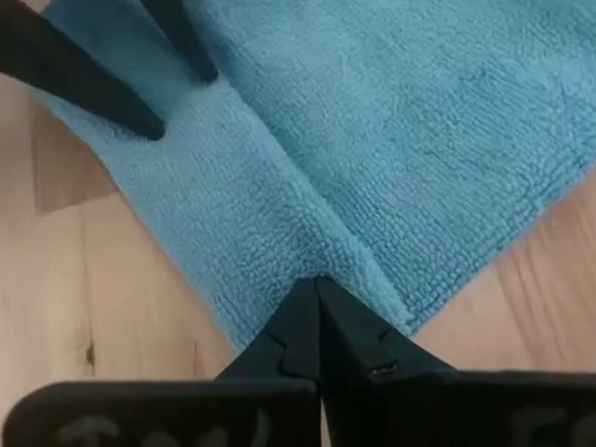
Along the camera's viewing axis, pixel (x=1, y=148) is 0.13 m out.
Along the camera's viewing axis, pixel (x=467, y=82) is 0.12 m out.
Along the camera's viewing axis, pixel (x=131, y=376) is 0.11 m out.
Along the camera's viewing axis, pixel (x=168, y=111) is 0.12 m out.
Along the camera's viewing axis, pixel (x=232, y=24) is 0.13 m out.
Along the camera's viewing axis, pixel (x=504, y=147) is 0.12 m out.
